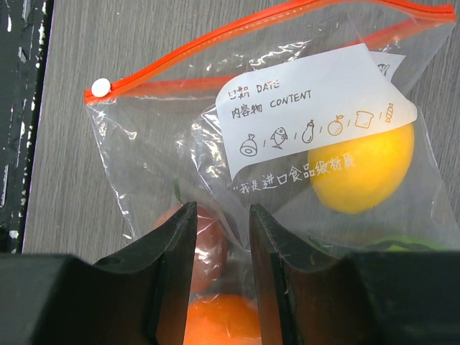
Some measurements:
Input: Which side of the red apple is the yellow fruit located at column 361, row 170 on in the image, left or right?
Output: Right
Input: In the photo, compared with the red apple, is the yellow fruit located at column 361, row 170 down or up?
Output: Up
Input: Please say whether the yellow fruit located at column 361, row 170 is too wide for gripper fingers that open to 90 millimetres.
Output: No
